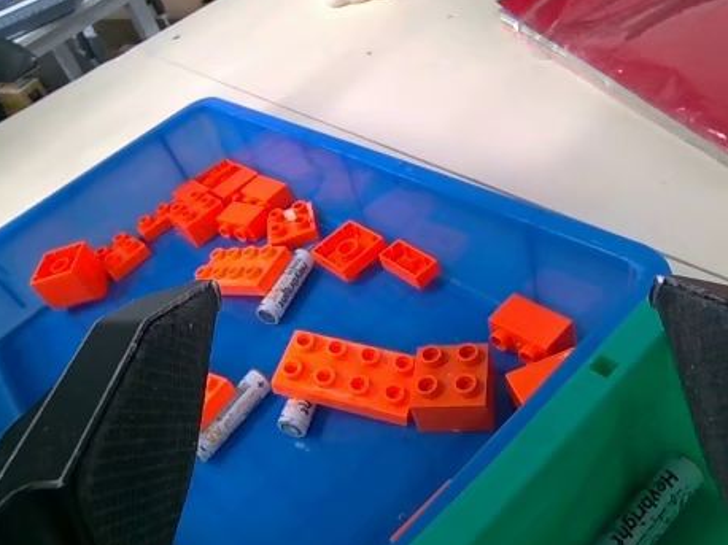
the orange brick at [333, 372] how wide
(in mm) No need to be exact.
about 29 mm
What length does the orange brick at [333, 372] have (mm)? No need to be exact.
about 57 mm
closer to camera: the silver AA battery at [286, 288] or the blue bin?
the blue bin
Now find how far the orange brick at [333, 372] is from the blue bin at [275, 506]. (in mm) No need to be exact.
about 59 mm
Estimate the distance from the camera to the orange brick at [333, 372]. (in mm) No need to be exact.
about 268 mm
